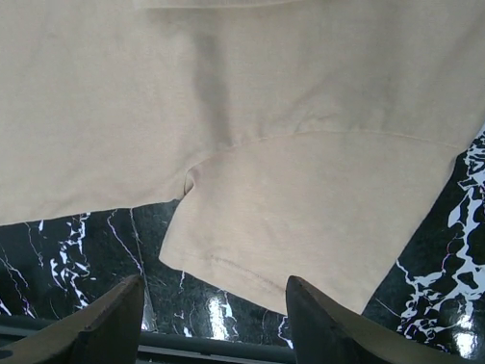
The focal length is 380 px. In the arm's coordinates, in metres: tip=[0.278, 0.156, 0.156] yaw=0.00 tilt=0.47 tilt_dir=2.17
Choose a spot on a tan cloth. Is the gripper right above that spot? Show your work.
Tan cloth: at (307, 124)
Going straight down, the gripper lands at: (271, 172)
Gap right in the picture ≈ 0.022 m
Gap up in the picture ≈ 0.035 m
Picture right, in the arm's axes = (cos(yaw), sin(yaw)) = (cos(0.00), sin(0.00)) = (1.000, 0.000)
Picture up, in the arm's axes = (-sin(yaw), cos(yaw)) = (0.000, 1.000)
Move = gap right · picture right + gap up · picture up = 0.022 · (1.000, 0.000) + 0.035 · (0.000, 1.000) = (0.022, 0.035) m
Goal = tip + move = (0.278, 0.156) + (0.022, 0.035) = (0.300, 0.191) m
Length of the move = √(0.022² + 0.035²) = 0.041 m
Lined up (within 0.02 m)? 0.041 ≥ 0.02, so no
